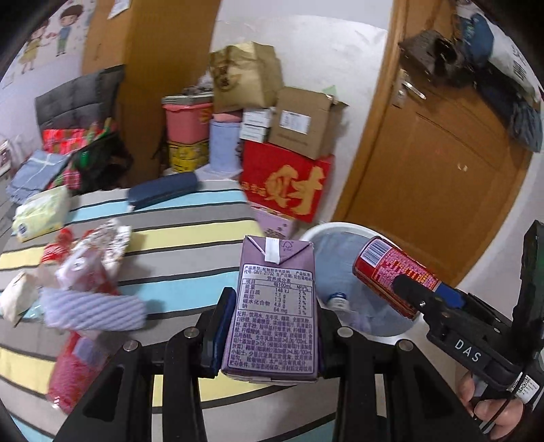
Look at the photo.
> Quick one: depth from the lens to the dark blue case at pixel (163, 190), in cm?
Roughly 33.4 cm
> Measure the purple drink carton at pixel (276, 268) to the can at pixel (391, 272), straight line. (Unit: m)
Roughly 0.124 m
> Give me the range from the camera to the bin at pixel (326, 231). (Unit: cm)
Roughly 35.5 cm
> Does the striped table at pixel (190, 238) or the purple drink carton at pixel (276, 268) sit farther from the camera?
The striped table
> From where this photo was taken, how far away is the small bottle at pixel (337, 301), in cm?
Roughly 37.5 cm
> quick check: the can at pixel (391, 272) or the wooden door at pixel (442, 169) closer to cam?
The can
